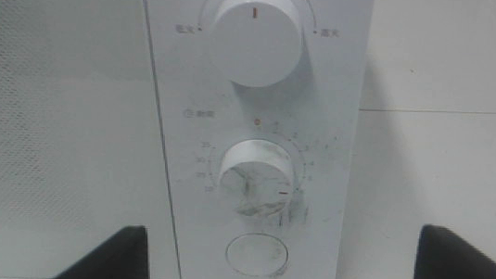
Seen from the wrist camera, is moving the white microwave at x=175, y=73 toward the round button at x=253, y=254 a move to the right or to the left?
right
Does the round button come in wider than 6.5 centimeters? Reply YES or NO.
NO
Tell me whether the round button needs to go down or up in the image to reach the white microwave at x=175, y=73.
up
